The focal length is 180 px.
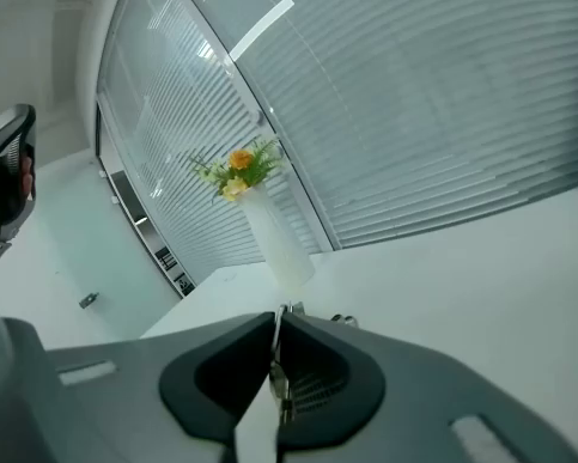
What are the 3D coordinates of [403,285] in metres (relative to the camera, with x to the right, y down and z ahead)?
(0.186, 0.088, 0.264)

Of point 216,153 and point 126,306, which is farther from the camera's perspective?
point 126,306

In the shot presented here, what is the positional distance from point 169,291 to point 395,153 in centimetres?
224.4

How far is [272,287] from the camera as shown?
0.454m

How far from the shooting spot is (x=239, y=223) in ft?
2.024

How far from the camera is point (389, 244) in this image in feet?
1.224

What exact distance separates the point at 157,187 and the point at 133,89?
1.750 ft

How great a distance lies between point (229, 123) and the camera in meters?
0.439

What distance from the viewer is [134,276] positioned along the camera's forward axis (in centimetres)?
149.8

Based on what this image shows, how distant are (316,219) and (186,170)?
0.551m

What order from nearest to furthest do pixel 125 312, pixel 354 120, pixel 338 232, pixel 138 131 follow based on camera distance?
pixel 354 120 < pixel 338 232 < pixel 138 131 < pixel 125 312

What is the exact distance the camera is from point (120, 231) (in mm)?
1472

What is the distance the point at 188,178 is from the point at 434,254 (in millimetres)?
799

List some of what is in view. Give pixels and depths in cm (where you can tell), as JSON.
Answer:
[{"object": "vase", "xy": [277, 241], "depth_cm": 37.8}, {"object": "strip", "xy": [279, 369]}]

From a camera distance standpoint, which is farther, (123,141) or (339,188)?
(123,141)

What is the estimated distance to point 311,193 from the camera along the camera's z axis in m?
0.434

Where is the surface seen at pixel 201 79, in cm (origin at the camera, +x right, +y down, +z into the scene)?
(-25.2, -45.1, 39.9)

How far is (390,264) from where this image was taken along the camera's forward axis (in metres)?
0.320
